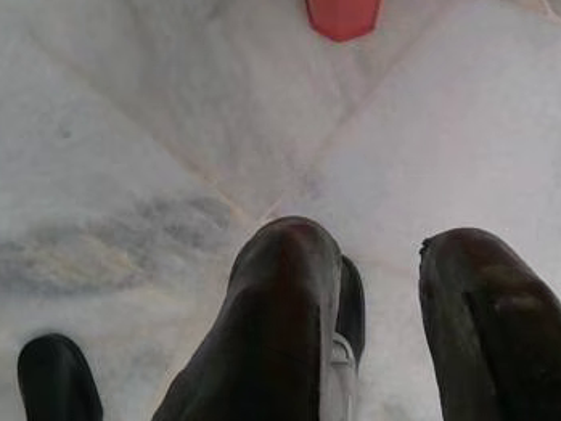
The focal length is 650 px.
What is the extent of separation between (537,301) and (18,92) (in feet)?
2.293

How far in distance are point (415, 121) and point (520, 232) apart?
151mm

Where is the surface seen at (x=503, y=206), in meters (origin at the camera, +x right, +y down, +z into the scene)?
(0.220, -0.004, 0.618)

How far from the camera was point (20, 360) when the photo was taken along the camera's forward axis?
68.5cm

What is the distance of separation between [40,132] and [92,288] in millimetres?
167

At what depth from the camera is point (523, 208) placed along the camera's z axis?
2.020 ft

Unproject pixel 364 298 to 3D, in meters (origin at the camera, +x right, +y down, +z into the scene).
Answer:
(0.083, 0.087, 0.639)

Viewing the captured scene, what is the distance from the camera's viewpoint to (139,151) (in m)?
0.672

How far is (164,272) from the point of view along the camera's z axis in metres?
0.668

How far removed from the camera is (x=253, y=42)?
65.3cm

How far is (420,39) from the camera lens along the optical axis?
628 millimetres

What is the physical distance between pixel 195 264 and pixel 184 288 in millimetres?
27

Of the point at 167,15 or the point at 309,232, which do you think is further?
the point at 167,15

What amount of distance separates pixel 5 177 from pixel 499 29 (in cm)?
52.2

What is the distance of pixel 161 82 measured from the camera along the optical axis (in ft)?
2.191

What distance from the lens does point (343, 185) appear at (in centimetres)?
64.0

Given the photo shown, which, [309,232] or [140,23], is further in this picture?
[140,23]

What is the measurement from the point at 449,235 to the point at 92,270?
623 millimetres

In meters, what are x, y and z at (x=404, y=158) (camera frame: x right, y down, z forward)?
(0.122, -0.052, 0.631)

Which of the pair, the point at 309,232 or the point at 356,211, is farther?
the point at 356,211

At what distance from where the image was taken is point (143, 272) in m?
0.671
